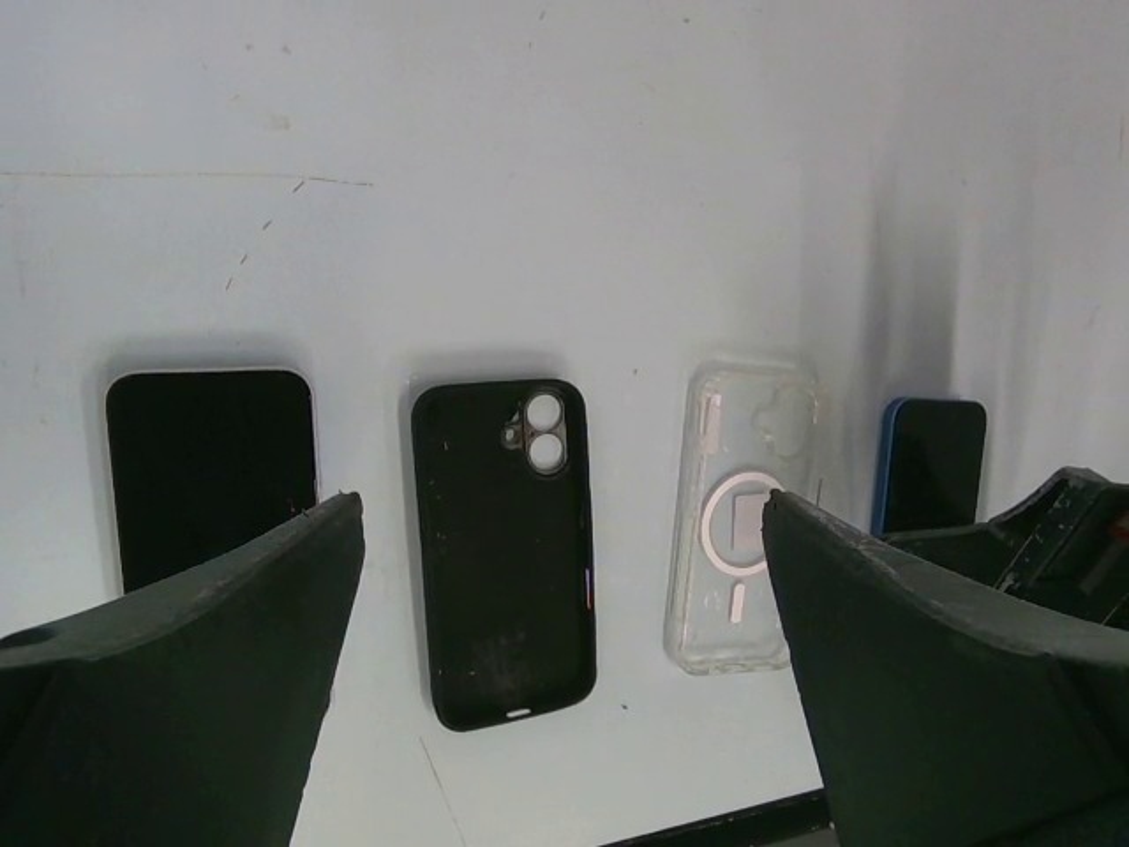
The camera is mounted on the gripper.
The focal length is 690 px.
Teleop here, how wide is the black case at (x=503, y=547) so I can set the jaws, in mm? 77 mm.
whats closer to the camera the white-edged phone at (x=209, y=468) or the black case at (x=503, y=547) The white-edged phone.
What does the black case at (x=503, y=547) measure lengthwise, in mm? 152 mm.
